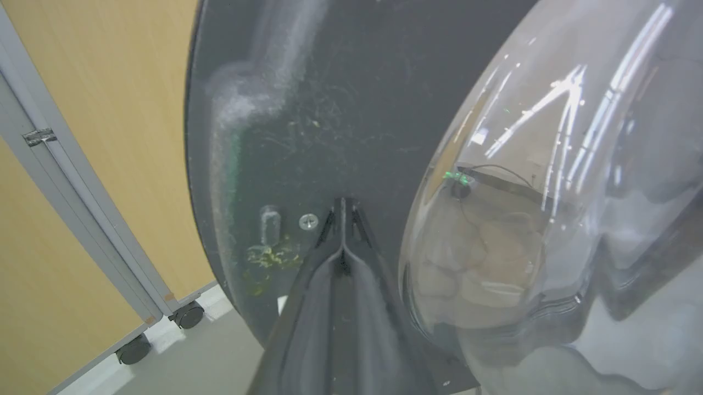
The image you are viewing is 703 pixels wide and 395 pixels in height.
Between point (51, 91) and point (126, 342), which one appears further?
point (126, 342)

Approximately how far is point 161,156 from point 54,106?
163 millimetres

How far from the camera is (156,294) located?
1.972 feet

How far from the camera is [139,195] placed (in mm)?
505

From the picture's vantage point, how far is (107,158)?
0.45m

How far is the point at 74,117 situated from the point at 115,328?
457mm

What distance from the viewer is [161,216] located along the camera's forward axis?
545 mm

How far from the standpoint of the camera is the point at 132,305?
22.62 inches

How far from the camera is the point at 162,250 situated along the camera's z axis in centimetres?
57.3

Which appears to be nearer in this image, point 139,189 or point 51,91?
point 51,91

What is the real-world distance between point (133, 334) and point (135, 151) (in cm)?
44.0

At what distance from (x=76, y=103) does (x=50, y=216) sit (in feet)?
0.66

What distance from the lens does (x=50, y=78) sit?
1.208 feet

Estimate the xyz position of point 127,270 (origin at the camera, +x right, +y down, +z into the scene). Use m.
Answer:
(-0.457, 0.169, 0.543)

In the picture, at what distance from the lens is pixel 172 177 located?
1.734 feet

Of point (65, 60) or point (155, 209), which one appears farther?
point (155, 209)

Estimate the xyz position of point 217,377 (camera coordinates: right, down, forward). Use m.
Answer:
(-0.275, 0.400, 0.553)

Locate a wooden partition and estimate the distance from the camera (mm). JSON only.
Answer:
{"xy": [109, 82], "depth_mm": 413}
